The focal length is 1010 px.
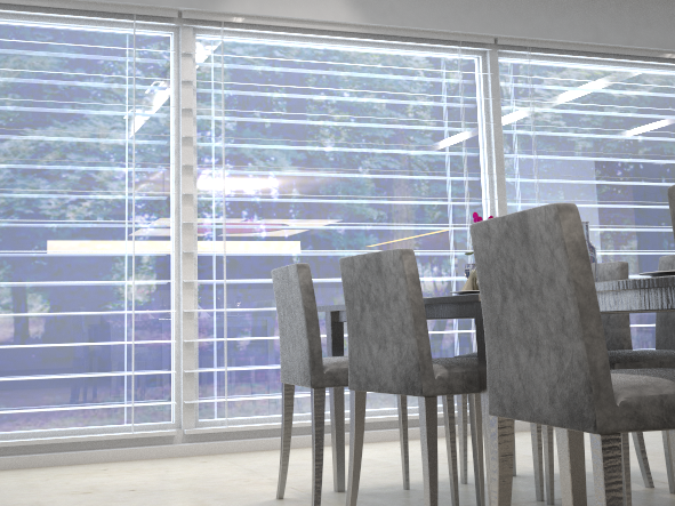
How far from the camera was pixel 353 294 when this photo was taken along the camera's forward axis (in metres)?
2.90

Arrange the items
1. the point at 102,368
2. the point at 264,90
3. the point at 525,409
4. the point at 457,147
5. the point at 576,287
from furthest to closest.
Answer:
the point at 457,147 > the point at 264,90 > the point at 102,368 > the point at 525,409 > the point at 576,287

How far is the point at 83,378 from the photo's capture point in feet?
15.5

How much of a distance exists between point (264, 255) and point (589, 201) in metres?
1.99

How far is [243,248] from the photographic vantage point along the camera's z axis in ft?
16.6

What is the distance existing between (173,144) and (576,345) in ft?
11.6

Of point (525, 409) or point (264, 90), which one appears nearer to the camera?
point (525, 409)

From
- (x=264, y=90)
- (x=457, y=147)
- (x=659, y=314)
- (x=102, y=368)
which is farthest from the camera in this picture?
(x=457, y=147)

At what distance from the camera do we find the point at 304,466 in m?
4.24

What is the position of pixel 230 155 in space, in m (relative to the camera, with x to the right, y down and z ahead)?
(-0.54, -0.49, 5.05)

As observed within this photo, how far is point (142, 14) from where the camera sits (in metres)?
4.82

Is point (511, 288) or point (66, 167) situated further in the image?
point (66, 167)

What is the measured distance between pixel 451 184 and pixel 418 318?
295cm

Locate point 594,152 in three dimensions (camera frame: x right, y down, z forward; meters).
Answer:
(1.46, -0.57, 5.71)

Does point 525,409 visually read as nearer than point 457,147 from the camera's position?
Yes

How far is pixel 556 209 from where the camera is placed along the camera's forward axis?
1699mm

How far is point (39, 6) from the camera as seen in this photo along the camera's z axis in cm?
468

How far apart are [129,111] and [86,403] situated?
4.57 ft

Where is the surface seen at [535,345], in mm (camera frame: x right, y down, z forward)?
(354, 164, 1839)

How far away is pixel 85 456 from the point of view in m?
4.54

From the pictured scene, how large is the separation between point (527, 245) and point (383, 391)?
41.7 inches

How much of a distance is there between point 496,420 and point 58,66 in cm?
343

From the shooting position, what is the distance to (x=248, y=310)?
16.1 feet
